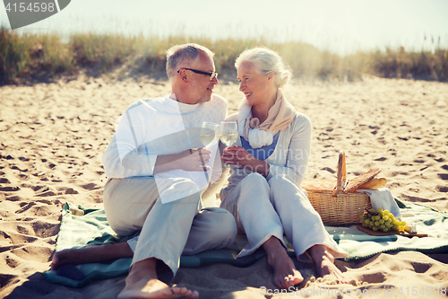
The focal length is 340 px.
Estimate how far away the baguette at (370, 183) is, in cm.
328.3
